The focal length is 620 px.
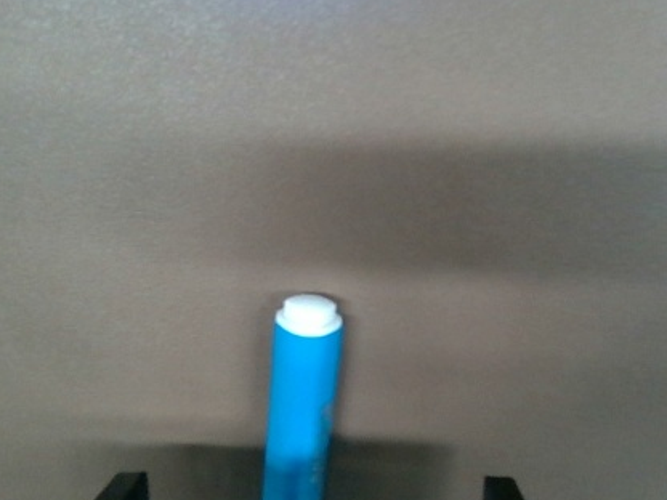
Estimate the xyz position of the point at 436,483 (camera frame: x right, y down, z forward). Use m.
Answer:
(0.027, 0.061, 0.160)

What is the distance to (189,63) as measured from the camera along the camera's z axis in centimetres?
13.7

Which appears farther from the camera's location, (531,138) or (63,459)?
(63,459)

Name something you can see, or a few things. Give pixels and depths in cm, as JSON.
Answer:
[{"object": "blue marker", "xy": [299, 476], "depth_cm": 14.9}]

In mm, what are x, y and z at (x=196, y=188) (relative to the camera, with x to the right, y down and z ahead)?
(-31, -14, 144)

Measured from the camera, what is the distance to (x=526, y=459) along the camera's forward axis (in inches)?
6.16

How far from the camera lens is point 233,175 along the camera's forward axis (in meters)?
0.143

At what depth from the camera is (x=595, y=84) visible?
133 millimetres

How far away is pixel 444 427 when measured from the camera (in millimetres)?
155

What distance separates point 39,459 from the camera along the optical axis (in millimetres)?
164

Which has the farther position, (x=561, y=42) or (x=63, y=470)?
(x=63, y=470)

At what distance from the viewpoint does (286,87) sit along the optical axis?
13.7 cm

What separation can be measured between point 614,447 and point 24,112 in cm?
16.4

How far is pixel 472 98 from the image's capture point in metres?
0.136

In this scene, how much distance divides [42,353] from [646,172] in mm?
151

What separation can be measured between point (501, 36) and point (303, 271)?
0.224 ft

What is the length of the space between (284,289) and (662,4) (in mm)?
104
